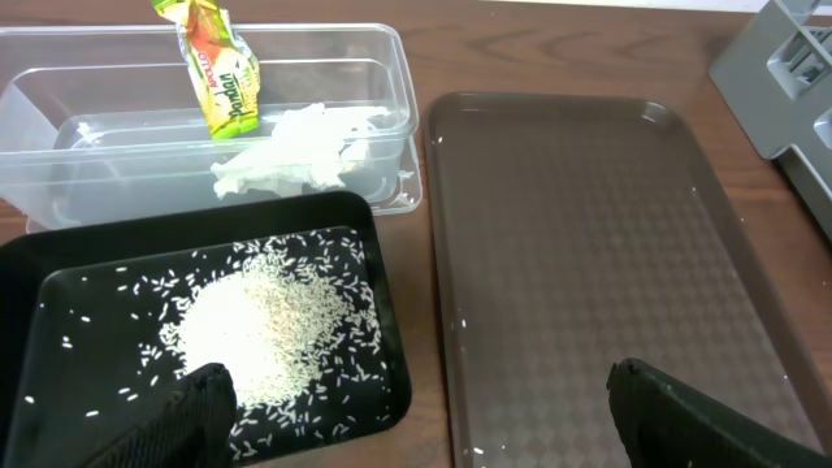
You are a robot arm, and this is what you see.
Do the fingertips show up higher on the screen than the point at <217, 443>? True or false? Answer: True
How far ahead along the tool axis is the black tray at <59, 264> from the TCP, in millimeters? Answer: ~211 millimeters
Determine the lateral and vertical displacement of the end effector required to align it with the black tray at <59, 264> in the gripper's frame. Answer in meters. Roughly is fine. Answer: 0.28 meters left, 0.09 meters down
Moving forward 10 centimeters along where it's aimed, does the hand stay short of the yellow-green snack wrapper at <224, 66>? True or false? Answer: True
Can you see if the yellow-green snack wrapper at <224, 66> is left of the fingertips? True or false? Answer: True
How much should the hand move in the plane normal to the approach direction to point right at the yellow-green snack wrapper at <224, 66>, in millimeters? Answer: 169 millimeters left, 42 millimeters up
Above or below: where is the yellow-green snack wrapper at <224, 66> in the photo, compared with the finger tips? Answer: Above
